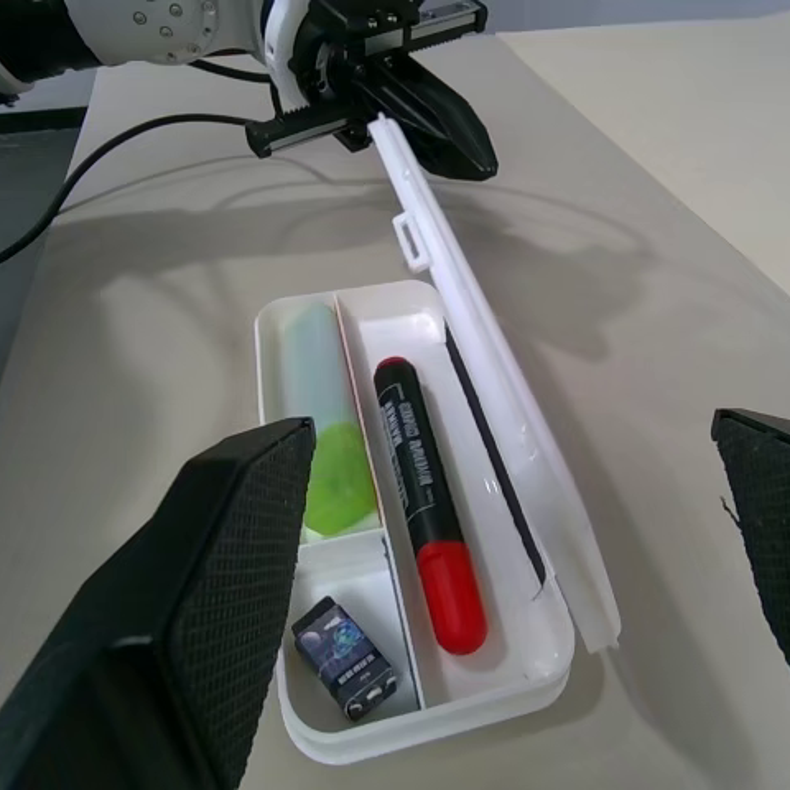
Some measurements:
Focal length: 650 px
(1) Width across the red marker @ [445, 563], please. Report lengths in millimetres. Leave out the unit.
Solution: 16
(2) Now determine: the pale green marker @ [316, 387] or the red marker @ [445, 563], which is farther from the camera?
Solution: pale green marker
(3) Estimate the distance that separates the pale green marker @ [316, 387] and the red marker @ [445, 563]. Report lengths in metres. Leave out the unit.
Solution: 0.099
